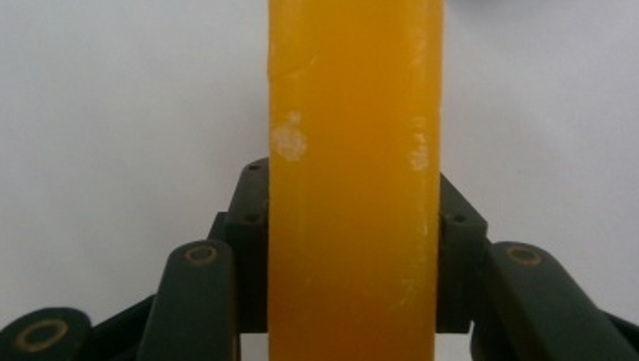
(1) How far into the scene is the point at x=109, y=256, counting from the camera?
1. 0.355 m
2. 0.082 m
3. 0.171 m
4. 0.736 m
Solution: 3. 0.171 m
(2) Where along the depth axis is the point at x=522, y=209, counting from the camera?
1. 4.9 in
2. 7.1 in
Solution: 2. 7.1 in
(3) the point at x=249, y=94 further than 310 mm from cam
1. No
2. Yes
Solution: 1. No
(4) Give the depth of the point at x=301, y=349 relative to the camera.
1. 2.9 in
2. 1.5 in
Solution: 1. 2.9 in
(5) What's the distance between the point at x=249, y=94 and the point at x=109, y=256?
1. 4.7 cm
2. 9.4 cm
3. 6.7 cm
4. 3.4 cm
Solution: 2. 9.4 cm
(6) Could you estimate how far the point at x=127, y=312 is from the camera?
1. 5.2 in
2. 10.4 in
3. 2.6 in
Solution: 3. 2.6 in
